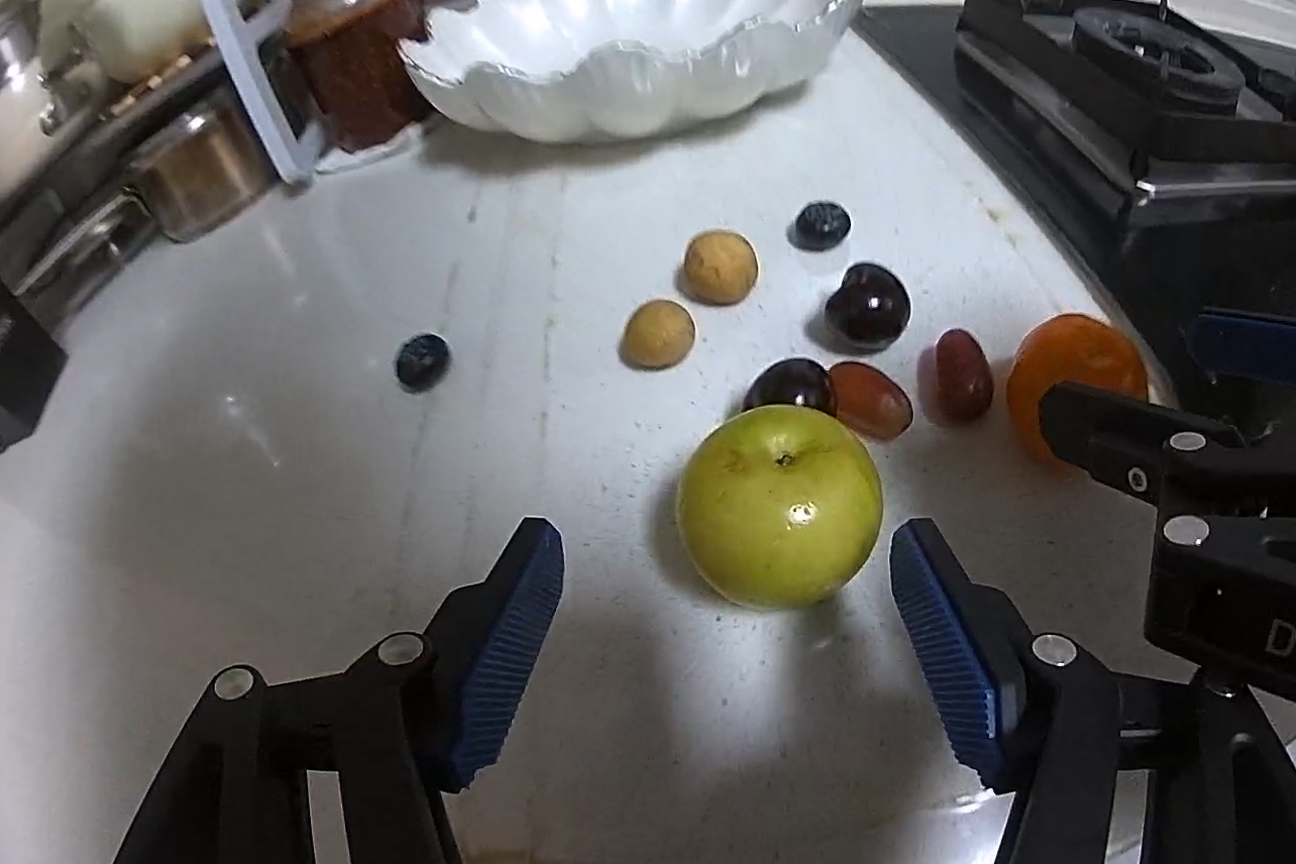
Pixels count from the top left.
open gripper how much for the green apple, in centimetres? 4.5 centimetres.
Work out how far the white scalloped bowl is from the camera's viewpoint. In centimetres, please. 24.4 centimetres.
